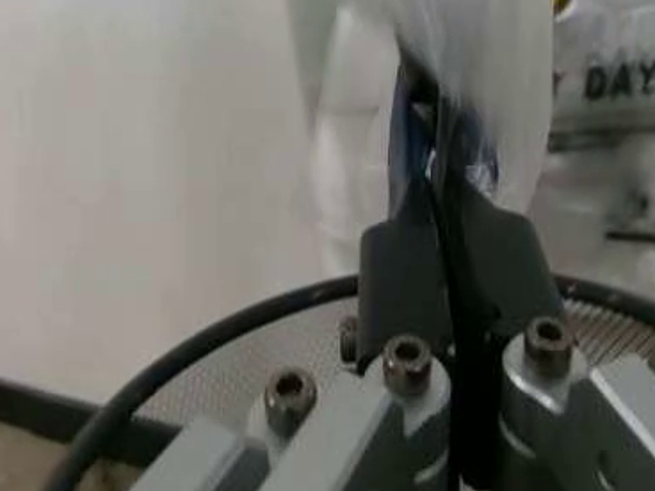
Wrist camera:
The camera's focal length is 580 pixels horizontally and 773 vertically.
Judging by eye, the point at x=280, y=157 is 53.6 centimeters from the camera.
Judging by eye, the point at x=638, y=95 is 32.9 centimeters from the camera.
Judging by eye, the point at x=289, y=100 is 51.8 centimeters from the camera.
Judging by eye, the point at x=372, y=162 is 44.9 centimeters from the camera.
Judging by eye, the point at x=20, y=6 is 68.4 centimeters from the camera.
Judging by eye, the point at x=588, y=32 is 34.1 centimeters from the camera.
